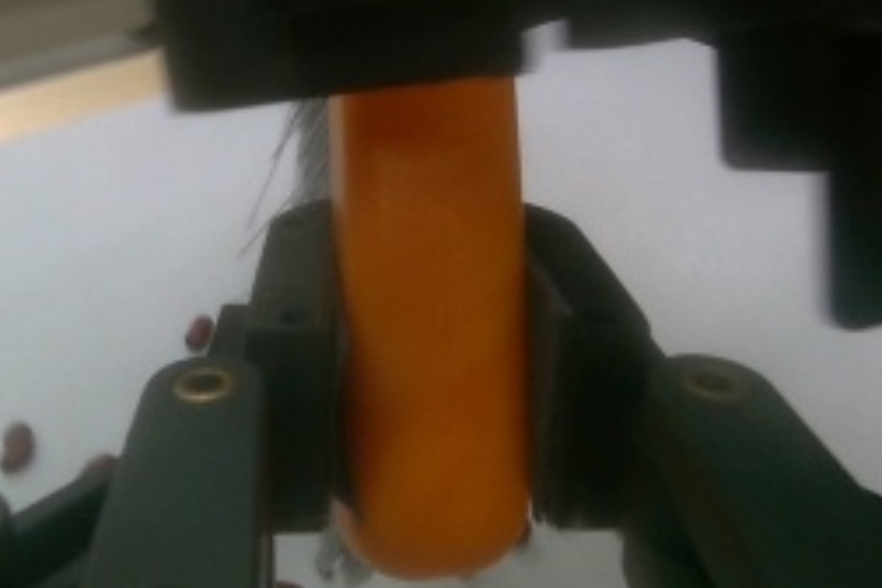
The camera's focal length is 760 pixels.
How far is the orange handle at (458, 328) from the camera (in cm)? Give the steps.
Actual size ≈ 2.0 cm
Endpoints: (347, 331), (522, 327)
Size in pixels = sqrt((522 - 347)^2 + (331 - 327)^2) = 175 px
Depth = focal length * actual size / size in pixels = 760 * 2.0 / 175 = 8.7 cm
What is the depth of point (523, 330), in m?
0.087
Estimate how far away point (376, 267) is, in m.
0.085
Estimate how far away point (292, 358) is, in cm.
7.8
